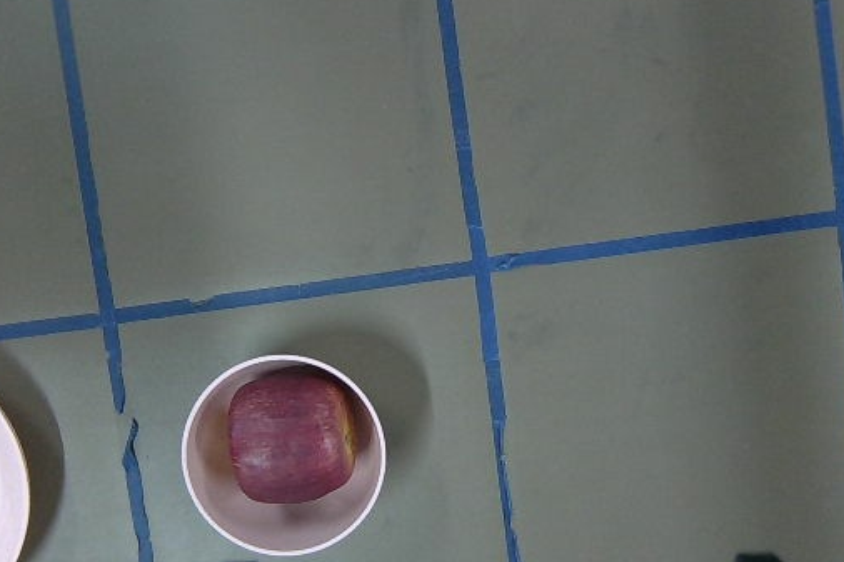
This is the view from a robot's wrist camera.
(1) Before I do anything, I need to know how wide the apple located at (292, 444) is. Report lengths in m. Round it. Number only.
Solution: 0.07
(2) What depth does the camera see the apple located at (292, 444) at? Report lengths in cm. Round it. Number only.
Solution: 46
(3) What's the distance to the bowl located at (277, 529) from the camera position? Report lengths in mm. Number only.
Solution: 494
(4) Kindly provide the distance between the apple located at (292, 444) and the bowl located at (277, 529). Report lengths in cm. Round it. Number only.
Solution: 7
